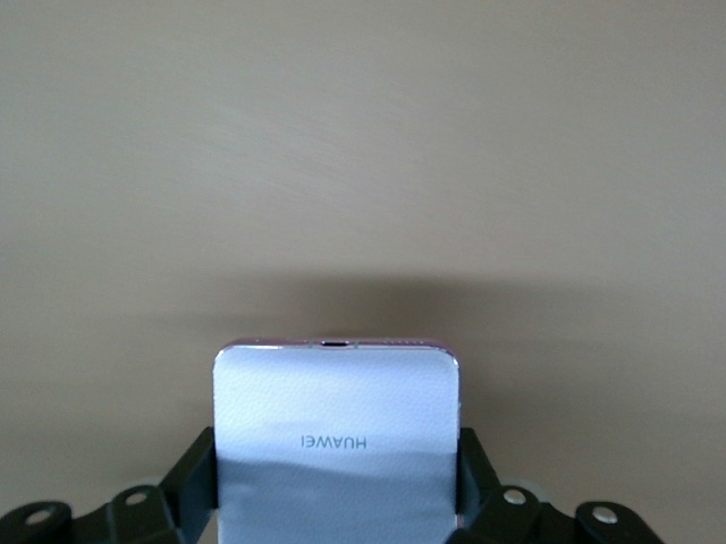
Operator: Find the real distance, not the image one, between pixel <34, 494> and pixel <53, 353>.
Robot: The distance is about 0.075 m.
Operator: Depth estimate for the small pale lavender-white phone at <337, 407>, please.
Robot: I'd say 0.126 m.
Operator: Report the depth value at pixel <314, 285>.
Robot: That's 0.208 m.
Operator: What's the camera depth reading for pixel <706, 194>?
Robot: 0.203 m from the camera.
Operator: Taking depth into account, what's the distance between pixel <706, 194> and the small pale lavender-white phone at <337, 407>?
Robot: approx 0.199 m
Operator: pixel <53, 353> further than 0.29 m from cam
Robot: Nope.
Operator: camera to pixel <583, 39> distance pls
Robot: The depth is 0.194 m.
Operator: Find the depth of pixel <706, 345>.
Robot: About 0.213 m from the camera.
